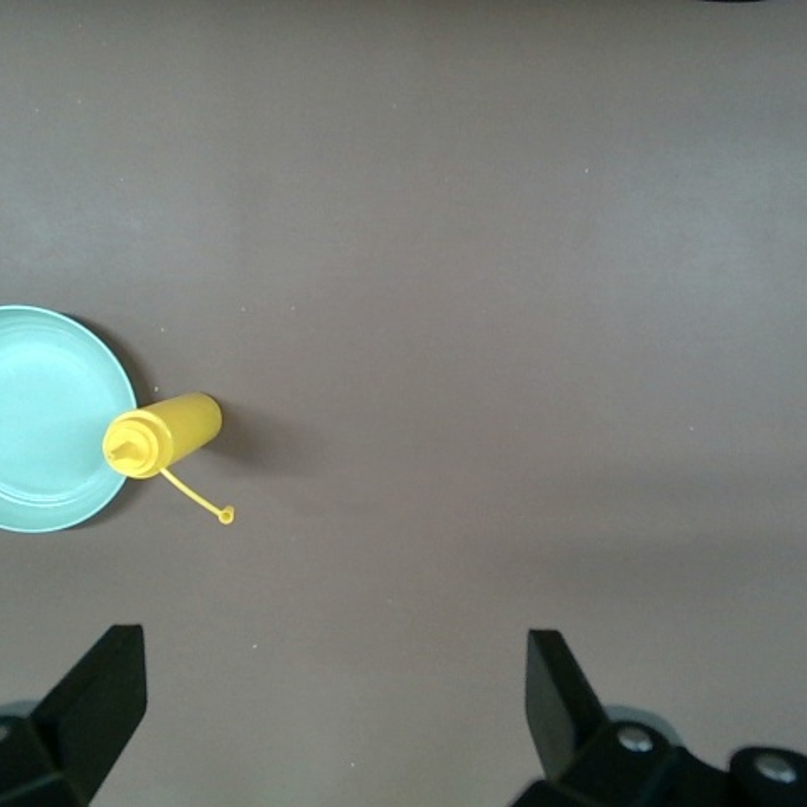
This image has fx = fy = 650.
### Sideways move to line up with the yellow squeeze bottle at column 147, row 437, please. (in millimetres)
Left by 145 millimetres.

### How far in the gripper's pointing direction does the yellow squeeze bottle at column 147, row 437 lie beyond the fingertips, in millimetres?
273 millimetres.

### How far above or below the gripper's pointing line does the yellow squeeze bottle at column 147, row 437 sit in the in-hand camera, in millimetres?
Up by 7 millimetres.

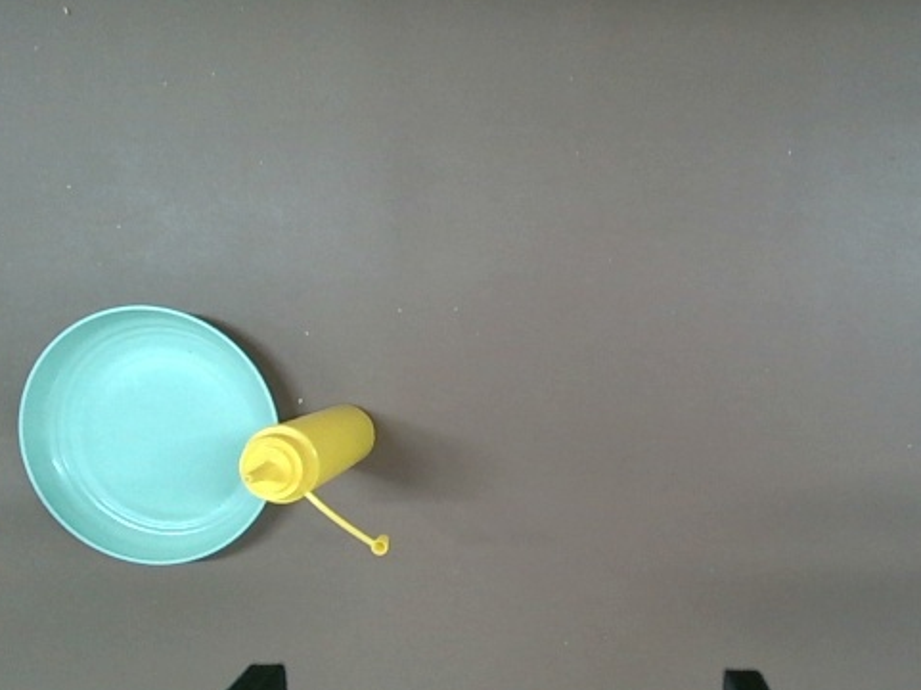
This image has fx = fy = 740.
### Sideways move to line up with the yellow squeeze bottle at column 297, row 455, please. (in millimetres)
Left by 141 millimetres.

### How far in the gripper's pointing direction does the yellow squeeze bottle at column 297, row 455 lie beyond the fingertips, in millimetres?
274 millimetres.

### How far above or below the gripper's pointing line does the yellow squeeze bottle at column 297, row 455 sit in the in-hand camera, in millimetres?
Up by 5 millimetres.

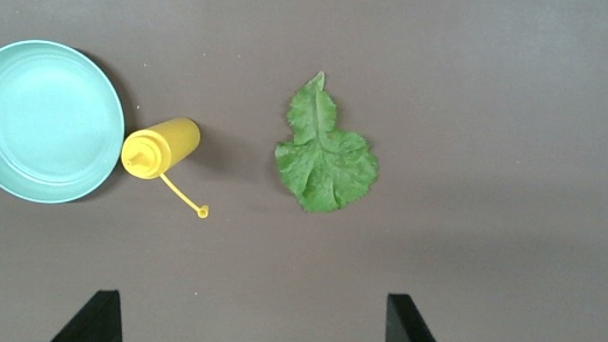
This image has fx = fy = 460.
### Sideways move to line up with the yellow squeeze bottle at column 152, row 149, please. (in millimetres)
Left by 111 millimetres.

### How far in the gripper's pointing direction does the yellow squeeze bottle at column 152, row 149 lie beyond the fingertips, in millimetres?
259 millimetres.

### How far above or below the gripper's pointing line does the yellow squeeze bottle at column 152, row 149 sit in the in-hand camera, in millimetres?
Up by 21 millimetres.

